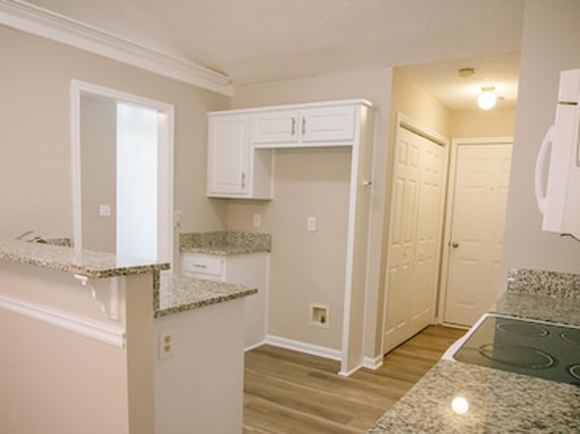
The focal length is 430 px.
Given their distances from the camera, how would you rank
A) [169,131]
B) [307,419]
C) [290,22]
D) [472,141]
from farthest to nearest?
[472,141] > [169,131] > [290,22] > [307,419]

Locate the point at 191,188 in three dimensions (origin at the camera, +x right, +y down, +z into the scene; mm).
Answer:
(-892, -247, 3957)

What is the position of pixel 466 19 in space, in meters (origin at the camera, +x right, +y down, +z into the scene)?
(1.09, -1.20, 2.76)

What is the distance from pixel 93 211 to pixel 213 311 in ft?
9.38

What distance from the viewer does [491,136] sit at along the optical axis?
475 centimetres

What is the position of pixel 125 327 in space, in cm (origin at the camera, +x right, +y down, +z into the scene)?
(-59, 40, 152)

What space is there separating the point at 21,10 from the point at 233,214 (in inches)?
89.9

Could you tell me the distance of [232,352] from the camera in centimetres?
208

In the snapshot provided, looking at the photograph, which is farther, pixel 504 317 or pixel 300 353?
pixel 300 353

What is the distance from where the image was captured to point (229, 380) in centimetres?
207

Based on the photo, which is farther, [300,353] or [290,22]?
[300,353]

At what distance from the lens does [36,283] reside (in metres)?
1.85

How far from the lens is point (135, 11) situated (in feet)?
11.1

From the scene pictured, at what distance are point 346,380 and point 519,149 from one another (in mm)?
2084

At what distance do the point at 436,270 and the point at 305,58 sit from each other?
2858 millimetres

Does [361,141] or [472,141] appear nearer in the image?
[361,141]

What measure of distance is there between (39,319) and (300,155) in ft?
8.56

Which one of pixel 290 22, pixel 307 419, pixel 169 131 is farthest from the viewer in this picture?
pixel 169 131

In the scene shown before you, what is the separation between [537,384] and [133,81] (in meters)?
3.31

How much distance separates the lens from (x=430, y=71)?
11.7 feet

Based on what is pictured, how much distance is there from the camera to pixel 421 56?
10.6ft

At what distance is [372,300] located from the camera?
3.53m

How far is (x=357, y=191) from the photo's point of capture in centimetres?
336
